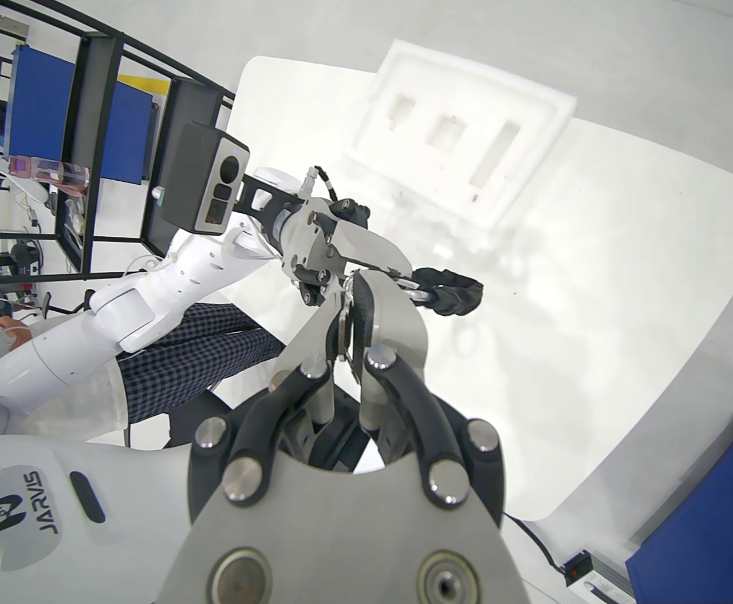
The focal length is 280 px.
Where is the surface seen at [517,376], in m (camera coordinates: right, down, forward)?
(0.265, 0.138, 0.436)

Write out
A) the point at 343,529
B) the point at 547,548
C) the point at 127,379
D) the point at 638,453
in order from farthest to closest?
the point at 547,548 → the point at 638,453 → the point at 127,379 → the point at 343,529

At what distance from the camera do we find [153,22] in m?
1.76

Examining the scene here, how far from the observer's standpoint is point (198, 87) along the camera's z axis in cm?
101.1

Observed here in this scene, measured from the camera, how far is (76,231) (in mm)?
811

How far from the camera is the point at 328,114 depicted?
55.7 centimetres

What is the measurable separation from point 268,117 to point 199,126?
1.865ft

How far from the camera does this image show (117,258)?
2157mm

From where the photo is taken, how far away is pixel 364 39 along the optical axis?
1.18 metres

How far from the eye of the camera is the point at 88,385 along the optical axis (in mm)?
626

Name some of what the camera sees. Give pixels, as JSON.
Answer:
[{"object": "cable", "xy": [453, 291]}]

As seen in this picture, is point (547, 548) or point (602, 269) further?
point (547, 548)

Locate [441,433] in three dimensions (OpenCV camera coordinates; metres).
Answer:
(0.021, 0.034, 0.064)

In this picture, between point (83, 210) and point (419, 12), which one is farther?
point (419, 12)

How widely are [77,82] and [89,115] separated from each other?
17.0 cm

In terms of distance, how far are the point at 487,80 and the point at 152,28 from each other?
2644 millimetres

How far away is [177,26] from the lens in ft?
5.47

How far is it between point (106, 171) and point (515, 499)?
2361 mm
